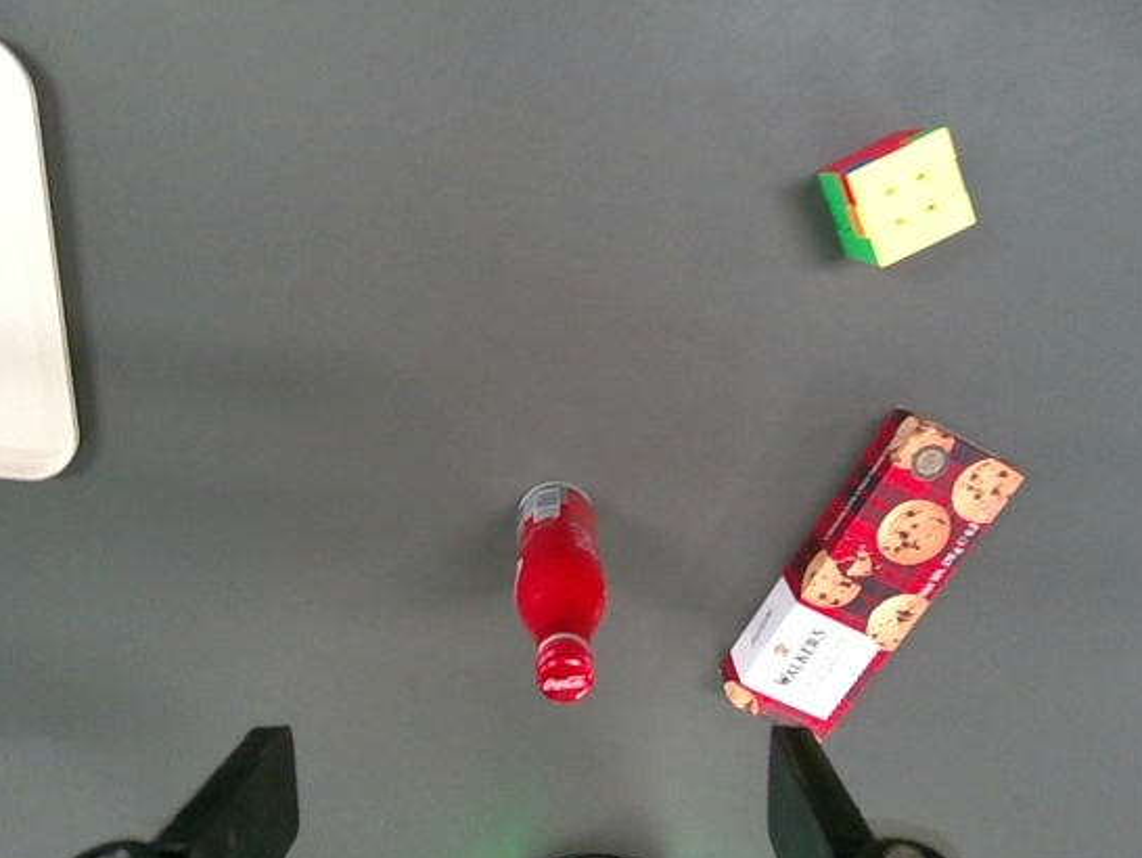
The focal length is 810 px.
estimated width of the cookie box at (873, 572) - 9.3 centimeters.
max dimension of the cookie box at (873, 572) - 23.4 centimeters.
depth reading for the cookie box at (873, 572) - 54.4 centimeters.
